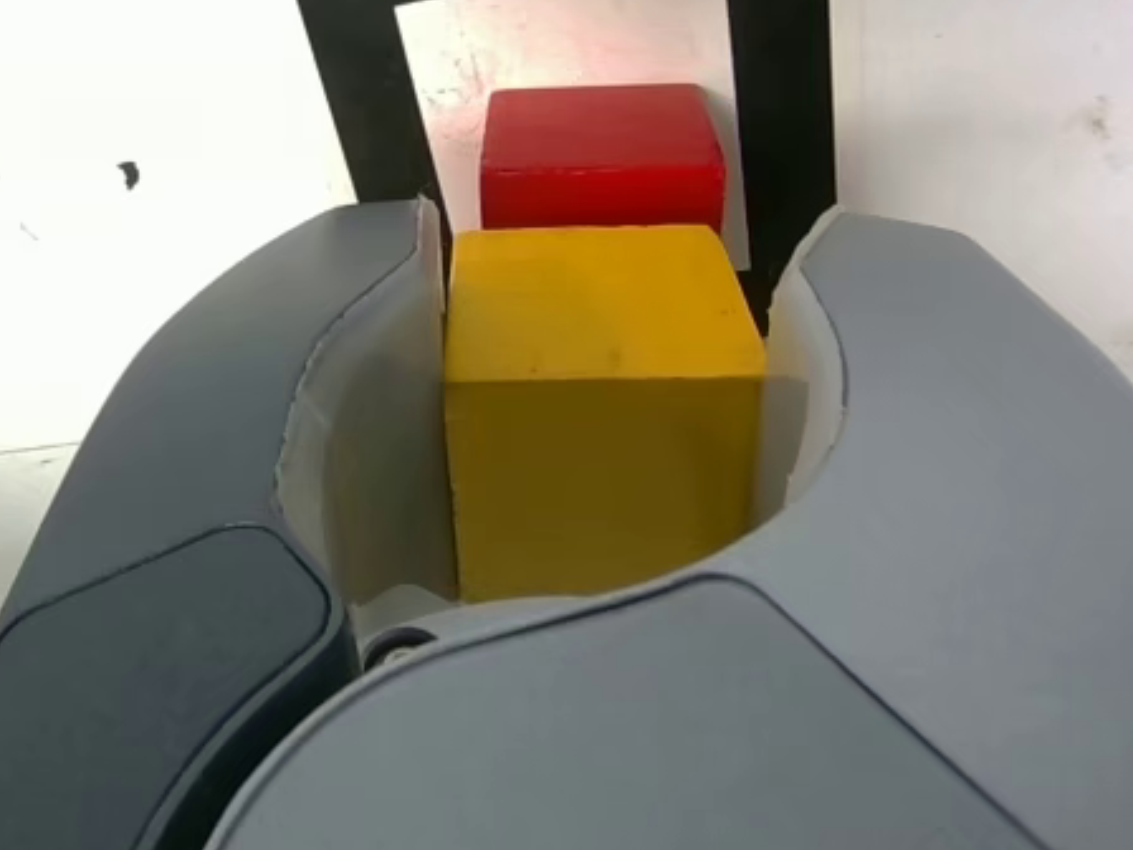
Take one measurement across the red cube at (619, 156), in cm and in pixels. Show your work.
Physical size ~ 4.0 cm
Edge pixels: (481, 154), (727, 159)
Size in pixels = sqrt((727 - 481)**2 + (159 - 154)**2) = 246 px
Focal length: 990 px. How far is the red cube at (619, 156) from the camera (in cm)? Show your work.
Depth = focal length * physical size / size in pixels = 990 * 4.0 / 246 = 16.1 cm
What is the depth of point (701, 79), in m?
0.191
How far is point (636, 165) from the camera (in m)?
0.159
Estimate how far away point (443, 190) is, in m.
0.209
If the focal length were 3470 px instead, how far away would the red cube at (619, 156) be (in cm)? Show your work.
Depth = focal length * physical size / size in pixels = 3470 * 4.0 / 246 = 56.4 cm
